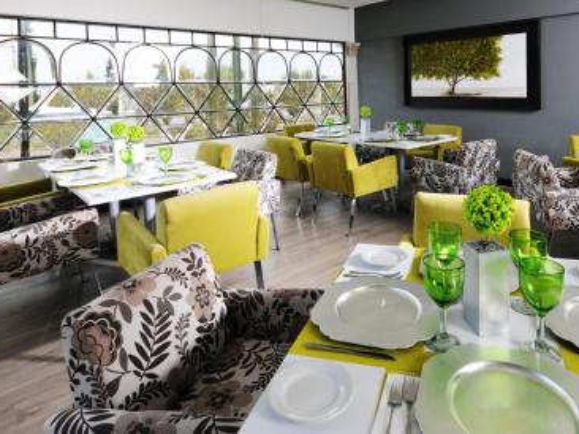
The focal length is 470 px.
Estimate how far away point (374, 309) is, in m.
1.212
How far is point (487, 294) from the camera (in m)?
1.123
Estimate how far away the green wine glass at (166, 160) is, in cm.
350.5
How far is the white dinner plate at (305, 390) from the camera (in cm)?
93.7
